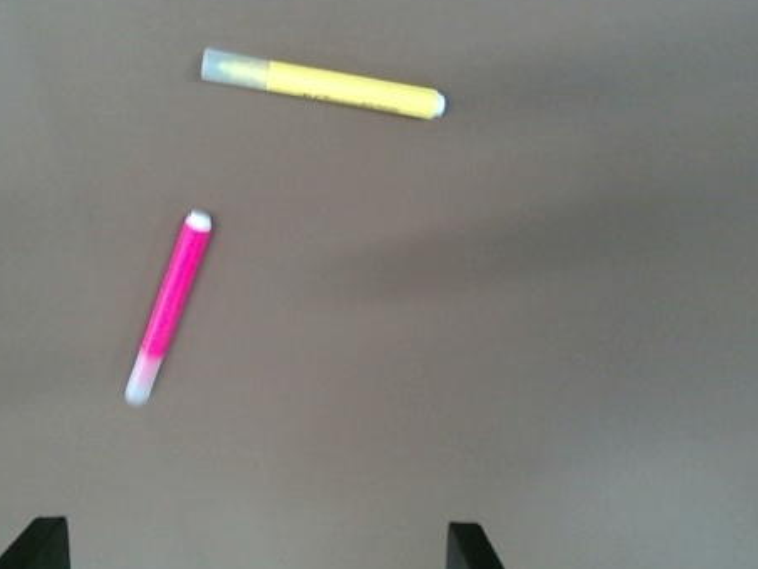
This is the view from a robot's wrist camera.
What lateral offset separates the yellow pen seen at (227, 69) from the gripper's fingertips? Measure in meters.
Left: 0.030 m
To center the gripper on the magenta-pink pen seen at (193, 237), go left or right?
Left
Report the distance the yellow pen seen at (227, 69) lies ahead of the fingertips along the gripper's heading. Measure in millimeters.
196 mm
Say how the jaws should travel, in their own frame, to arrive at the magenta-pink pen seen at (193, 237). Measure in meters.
Left: 0.054 m, then up: 0.071 m, then forward: 0.226 m
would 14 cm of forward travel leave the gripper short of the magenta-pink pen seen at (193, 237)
Yes
